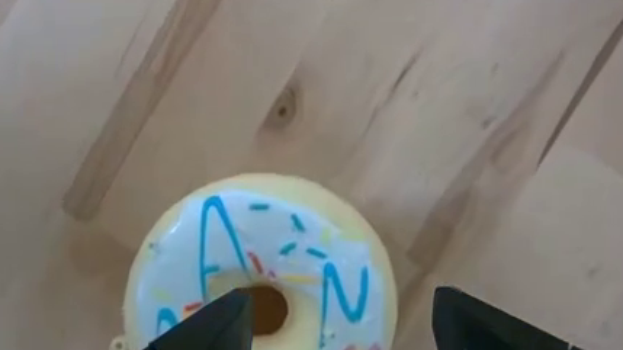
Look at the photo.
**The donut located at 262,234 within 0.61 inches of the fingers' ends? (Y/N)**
N

